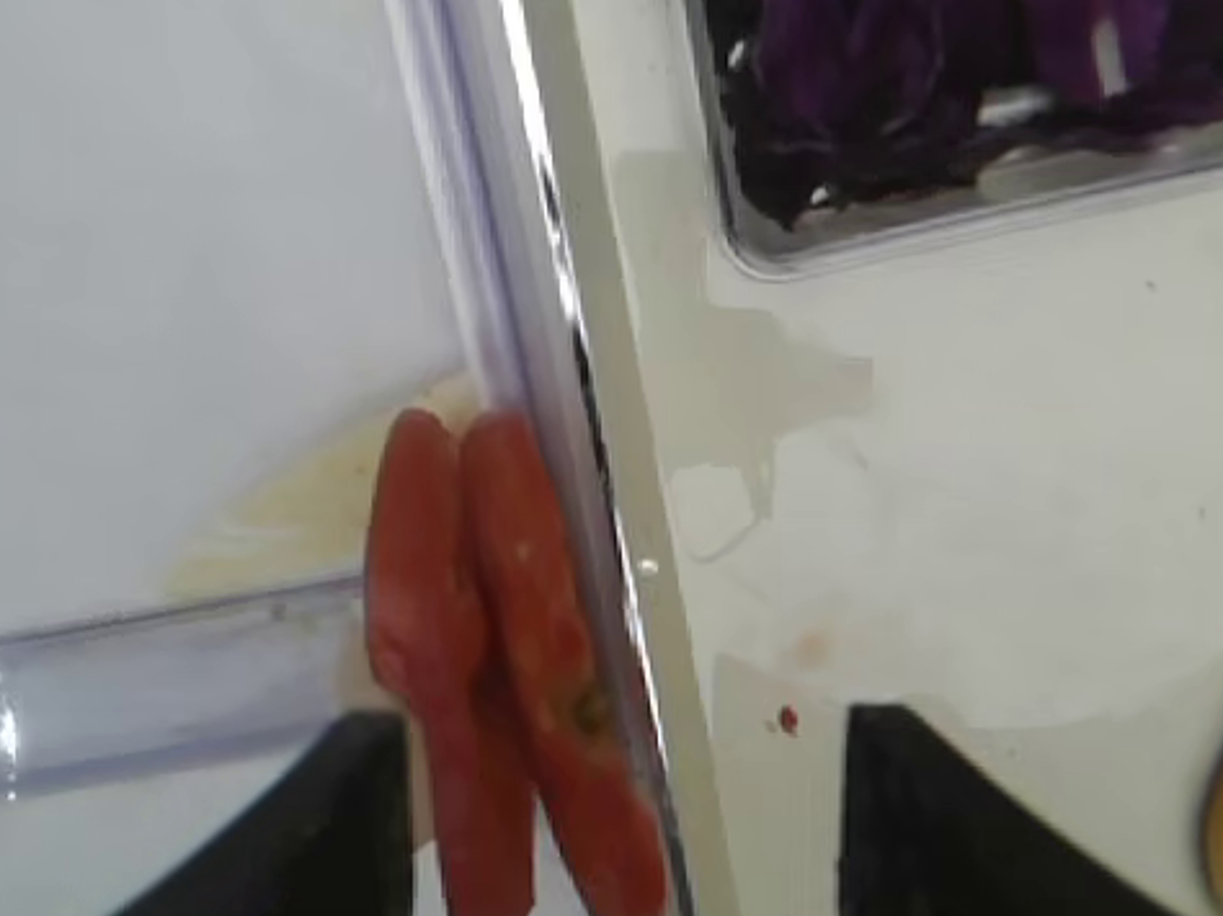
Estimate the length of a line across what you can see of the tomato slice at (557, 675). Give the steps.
Actual size ≈ 1.4 cm
Endpoints: (513, 689), (594, 664)
Apparent size = √((594 - 513)² + (689 - 664)²) = 85 px
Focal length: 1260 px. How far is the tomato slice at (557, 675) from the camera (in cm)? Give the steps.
Distance = focal length · actual size / apparent size = 1260 · 1.4 / 85 = 20.8 cm
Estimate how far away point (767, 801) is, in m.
0.265
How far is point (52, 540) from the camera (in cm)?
25.5
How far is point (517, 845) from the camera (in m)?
0.211
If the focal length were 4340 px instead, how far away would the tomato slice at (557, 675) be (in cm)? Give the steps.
Distance = focal length · actual size / apparent size = 4340 · 1.4 / 85 = 71.5 cm
